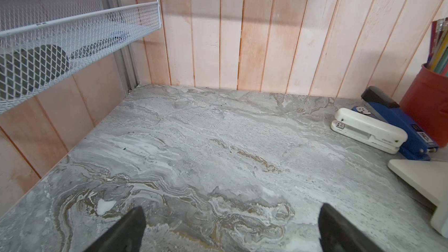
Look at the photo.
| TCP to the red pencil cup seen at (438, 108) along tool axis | 0.198 meters |
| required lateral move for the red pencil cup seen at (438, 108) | right |
